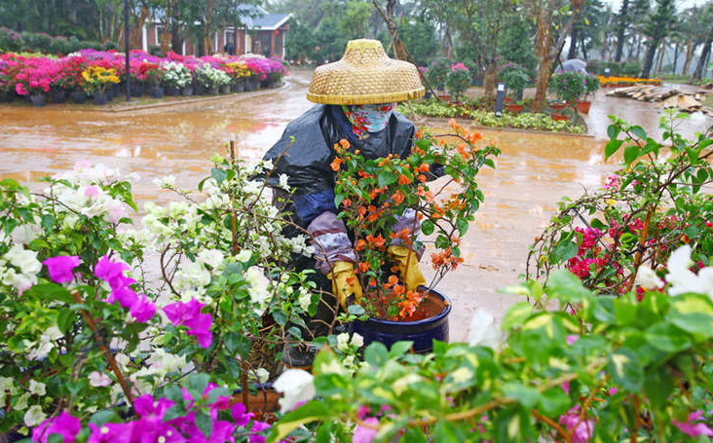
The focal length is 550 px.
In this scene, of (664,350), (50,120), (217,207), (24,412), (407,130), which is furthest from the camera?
(50,120)

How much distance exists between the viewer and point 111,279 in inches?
43.9

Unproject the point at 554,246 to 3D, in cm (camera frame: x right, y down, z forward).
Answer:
(74, 9, 200)

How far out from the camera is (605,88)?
89.0ft

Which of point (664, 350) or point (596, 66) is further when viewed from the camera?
point (596, 66)

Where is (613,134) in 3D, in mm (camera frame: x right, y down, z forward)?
(755, -255, 1578)

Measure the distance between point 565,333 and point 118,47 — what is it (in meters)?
29.3

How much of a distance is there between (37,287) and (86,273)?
459mm

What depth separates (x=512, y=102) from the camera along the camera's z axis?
13799 mm

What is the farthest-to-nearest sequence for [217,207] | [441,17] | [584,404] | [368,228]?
[441,17] → [368,228] → [217,207] → [584,404]

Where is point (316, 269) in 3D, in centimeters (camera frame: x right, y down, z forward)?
(-18, 21, 244)

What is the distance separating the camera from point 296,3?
2317 inches

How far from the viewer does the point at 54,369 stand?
1290 mm

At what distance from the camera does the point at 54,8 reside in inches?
1079

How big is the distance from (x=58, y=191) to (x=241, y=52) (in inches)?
1556

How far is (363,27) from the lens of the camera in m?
30.2

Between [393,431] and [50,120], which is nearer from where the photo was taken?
[393,431]

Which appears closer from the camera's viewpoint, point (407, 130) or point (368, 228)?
point (368, 228)

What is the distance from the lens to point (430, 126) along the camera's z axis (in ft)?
39.2

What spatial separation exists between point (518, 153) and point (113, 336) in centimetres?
873

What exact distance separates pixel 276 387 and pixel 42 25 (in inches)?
1273

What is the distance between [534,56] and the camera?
17.8m

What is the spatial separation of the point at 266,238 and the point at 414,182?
1.95 feet
